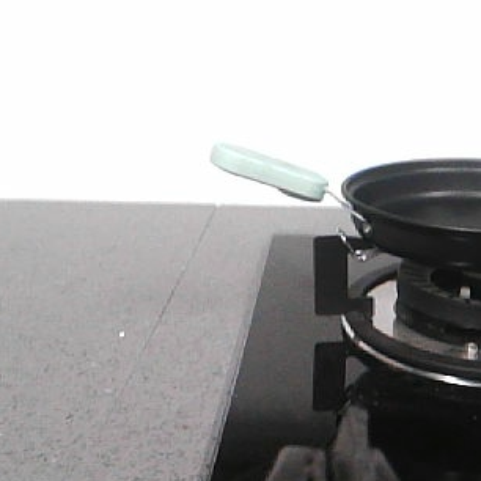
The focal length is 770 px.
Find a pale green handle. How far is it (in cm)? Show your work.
Position in the image: (297, 181)
Endpoints: (213, 152), (324, 191)
Size in the image = sqrt((324 - 213)^2 + (191 - 152)^2) = 118 px
Physical size: about 6.1 cm
Distance from the camera = focal length * physical size / size in the image = 770 * 6.1 / 118 = 39.8 cm
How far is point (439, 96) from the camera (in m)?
0.697
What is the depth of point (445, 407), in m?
0.400
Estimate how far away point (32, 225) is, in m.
0.671
